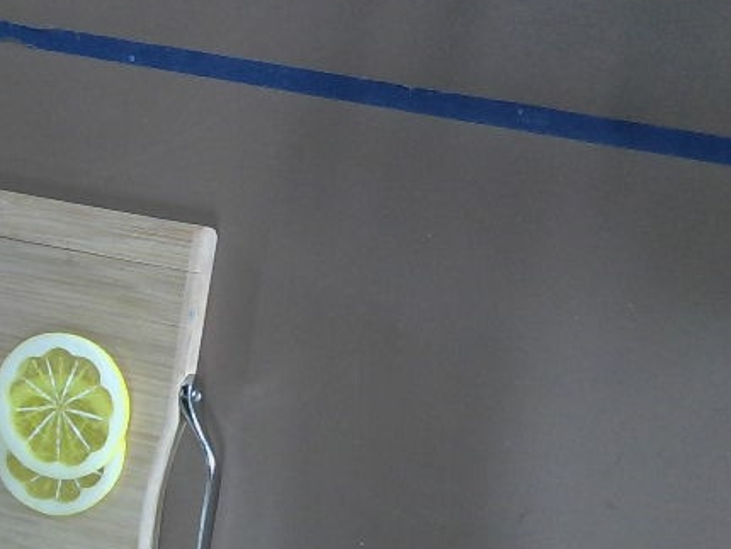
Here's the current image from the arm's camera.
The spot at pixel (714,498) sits thirty centimetres from the camera.
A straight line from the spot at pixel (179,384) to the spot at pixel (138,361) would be two centimetres long.
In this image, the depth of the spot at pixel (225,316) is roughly thirty-two centimetres.
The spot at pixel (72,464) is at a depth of thirty-one centimetres.
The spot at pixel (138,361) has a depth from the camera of thirty-one centimetres.
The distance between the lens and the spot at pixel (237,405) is thirty-two centimetres.
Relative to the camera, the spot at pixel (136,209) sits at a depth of thirty-three centimetres.
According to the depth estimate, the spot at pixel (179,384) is thirty-one centimetres from the camera.
